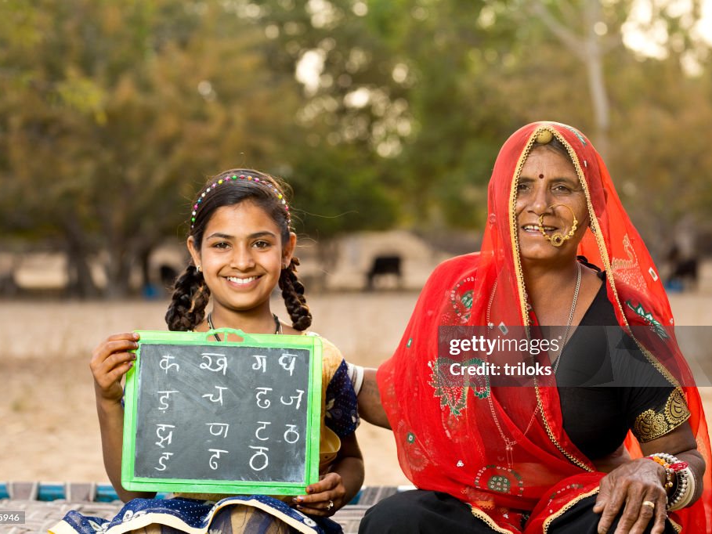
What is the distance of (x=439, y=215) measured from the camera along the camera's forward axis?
49075 mm

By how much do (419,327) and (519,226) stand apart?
49 cm

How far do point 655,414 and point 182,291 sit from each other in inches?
67.8

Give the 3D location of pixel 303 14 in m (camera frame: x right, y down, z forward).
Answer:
(-1.91, -9.19, 31.52)

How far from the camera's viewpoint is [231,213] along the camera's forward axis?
297 cm

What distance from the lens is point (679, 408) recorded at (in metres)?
2.70

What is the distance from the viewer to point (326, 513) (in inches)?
110

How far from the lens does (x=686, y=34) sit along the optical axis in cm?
2179

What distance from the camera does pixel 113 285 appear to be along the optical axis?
21.6 meters

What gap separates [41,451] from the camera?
680cm

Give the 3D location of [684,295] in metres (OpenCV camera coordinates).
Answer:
(8.12, 0.71, 21.34)

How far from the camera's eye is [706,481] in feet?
8.98

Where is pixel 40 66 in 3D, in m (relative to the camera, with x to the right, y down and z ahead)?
(-6.86, -4.35, 18.86)

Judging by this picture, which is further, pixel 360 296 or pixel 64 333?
pixel 360 296

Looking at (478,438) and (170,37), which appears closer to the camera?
(478,438)

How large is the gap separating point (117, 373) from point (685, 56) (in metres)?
23.9

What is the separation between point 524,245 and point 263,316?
0.95 metres

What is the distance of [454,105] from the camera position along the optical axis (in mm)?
28846

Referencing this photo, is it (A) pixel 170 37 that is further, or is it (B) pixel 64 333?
(A) pixel 170 37

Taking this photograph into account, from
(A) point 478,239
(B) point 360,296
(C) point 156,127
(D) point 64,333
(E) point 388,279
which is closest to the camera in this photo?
(D) point 64,333

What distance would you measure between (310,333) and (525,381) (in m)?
0.76

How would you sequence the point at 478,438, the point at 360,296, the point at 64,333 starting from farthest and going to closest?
1. the point at 360,296
2. the point at 64,333
3. the point at 478,438

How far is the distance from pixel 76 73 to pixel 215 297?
16.8 meters
